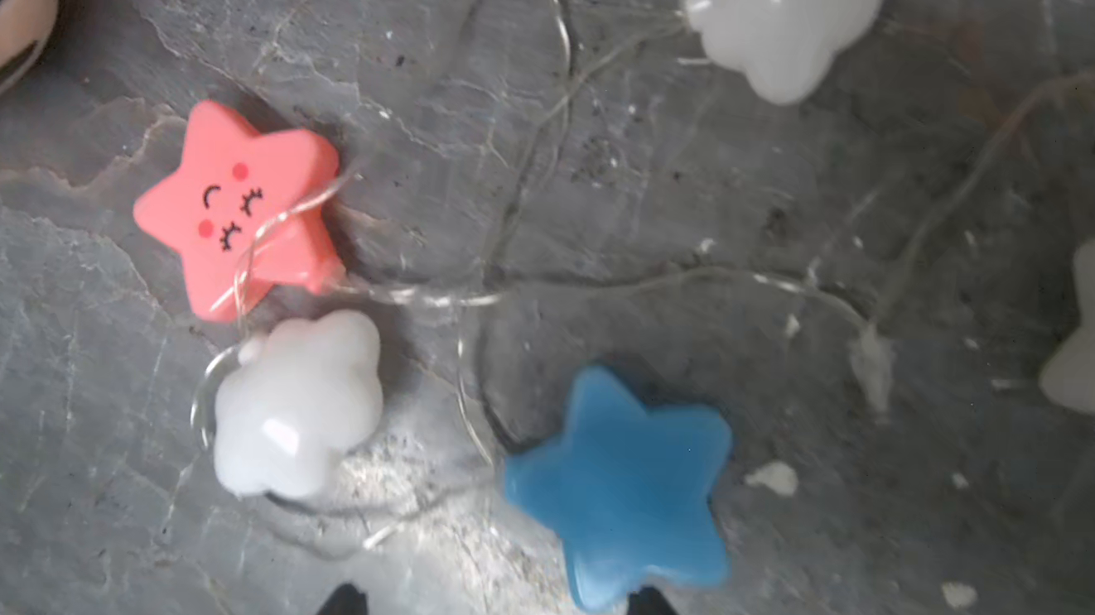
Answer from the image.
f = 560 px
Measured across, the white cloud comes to 4.4 cm.
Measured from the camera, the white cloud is 14.1 cm away.
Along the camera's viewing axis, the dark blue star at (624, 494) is 13.9 cm out.
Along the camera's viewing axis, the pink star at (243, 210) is 15.2 cm out.
